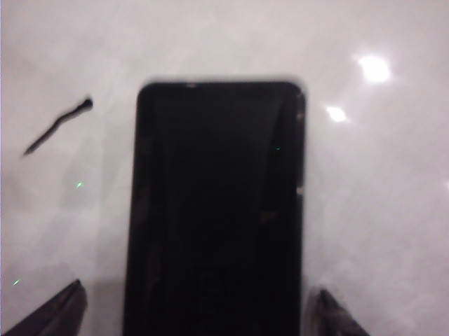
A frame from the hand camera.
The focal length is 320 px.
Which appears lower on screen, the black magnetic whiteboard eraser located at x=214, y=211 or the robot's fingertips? The robot's fingertips.
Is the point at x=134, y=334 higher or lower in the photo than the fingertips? Lower.
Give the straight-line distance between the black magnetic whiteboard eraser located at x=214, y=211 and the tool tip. 25 mm.
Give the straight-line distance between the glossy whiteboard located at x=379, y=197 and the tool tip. 66 mm.
